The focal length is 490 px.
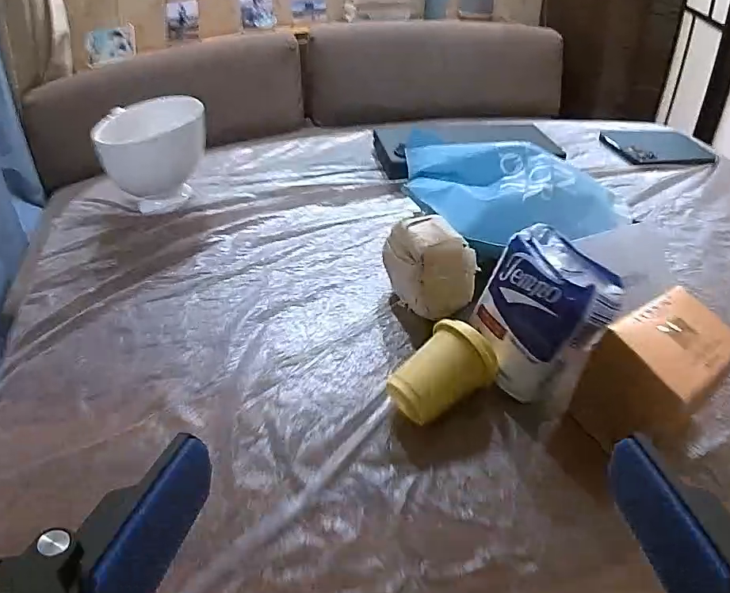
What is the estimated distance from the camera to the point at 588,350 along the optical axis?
0.194 metres

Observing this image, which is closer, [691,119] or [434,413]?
[434,413]

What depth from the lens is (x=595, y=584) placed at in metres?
0.149

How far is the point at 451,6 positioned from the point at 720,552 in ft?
6.568

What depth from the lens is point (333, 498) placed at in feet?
0.606

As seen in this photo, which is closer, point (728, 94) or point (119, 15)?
point (728, 94)

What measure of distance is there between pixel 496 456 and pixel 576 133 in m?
0.393

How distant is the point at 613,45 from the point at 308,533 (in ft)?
6.307

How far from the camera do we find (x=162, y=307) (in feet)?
0.887

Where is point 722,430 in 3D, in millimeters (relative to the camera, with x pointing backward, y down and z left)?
(-194, 68, -182)

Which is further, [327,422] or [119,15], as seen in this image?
[119,15]

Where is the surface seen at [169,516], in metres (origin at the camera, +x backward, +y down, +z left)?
(-0.087, 0.044, 0.041)

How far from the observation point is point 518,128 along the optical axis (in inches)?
16.46

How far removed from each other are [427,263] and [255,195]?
0.184 m

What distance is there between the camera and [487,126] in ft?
1.367

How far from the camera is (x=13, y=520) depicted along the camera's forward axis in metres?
0.166

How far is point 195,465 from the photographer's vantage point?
10.3 centimetres

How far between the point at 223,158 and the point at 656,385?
0.383 m

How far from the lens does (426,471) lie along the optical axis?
7.60 inches

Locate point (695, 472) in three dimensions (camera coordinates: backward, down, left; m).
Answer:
(-0.179, 0.082, -0.153)

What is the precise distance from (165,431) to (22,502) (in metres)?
0.085

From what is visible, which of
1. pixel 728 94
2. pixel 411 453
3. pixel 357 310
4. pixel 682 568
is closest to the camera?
pixel 682 568

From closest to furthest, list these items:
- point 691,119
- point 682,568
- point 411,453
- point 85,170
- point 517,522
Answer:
1. point 682,568
2. point 517,522
3. point 411,453
4. point 691,119
5. point 85,170
